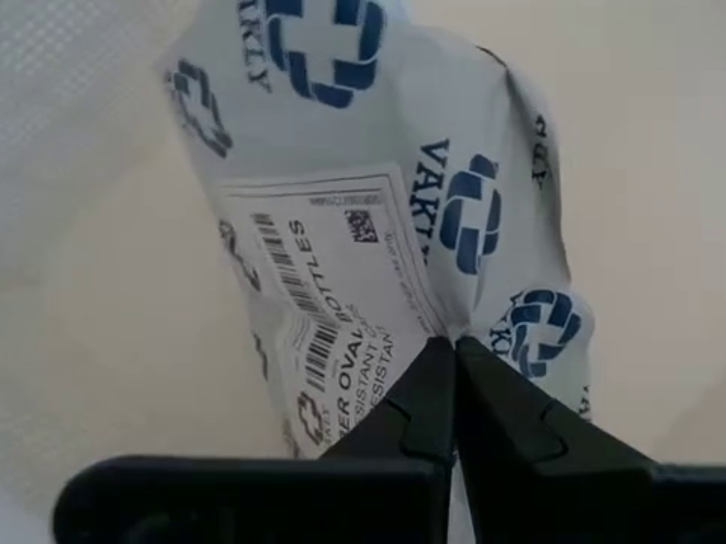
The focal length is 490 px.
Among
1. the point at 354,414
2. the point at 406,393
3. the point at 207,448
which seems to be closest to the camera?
the point at 406,393

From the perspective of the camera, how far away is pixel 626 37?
0.791 feet

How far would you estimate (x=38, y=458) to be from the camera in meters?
0.201

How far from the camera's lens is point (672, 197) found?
24.4 cm

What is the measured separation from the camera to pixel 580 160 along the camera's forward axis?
240mm

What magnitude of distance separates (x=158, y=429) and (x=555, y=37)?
0.835 ft

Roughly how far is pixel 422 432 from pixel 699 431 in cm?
25.1

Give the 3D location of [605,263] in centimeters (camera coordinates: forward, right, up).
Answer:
(24.0, 12.3, 0.4)

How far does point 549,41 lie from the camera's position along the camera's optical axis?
233 millimetres

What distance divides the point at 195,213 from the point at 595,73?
0.668ft

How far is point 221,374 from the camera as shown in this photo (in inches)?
7.90

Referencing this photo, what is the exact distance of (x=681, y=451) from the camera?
24.0 centimetres

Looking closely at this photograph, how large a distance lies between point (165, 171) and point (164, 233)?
1.08 inches

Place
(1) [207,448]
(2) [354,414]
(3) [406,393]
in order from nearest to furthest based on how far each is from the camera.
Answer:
(3) [406,393] < (2) [354,414] < (1) [207,448]

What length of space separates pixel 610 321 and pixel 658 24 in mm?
156

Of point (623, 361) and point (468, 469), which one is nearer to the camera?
point (468, 469)

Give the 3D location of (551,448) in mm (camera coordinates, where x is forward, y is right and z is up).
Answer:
(58, 23, -22)

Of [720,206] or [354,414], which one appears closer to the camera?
[354,414]

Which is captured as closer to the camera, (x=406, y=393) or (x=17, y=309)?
(x=406, y=393)

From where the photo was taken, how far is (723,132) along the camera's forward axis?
24.7 cm

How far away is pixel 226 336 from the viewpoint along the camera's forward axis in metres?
0.206

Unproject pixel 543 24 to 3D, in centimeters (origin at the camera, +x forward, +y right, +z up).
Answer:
(23.2, 8.8, 12.0)
